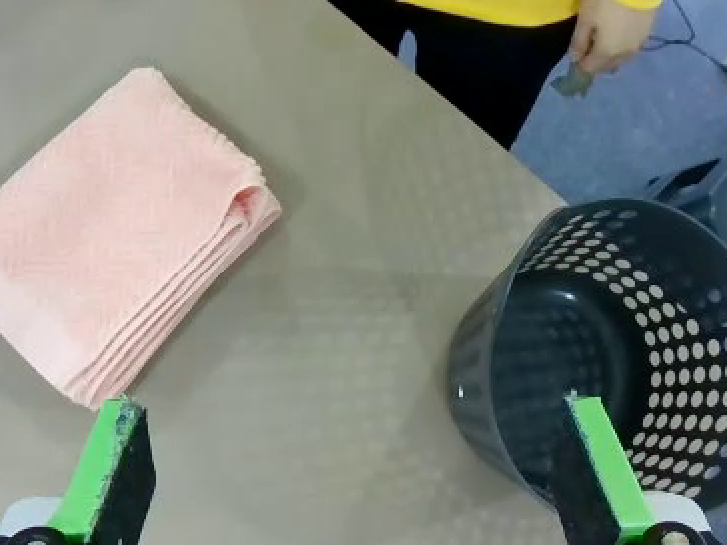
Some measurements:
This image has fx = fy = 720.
Prompt: distance pixel (x=298, y=354) and pixel (x=316, y=302)
Report lengths in meters.
Response: Approximately 0.050 m

Prompt: Calculate the distance from pixel (x=236, y=84) to pixel (x=726, y=310). Report lengths in meters.
Response: Approximately 0.499 m

Prompt: For my depth test, please say which of pixel (x=316, y=302) and pixel (x=726, y=310) is the farther object.
Response: Pixel (x=316, y=302)

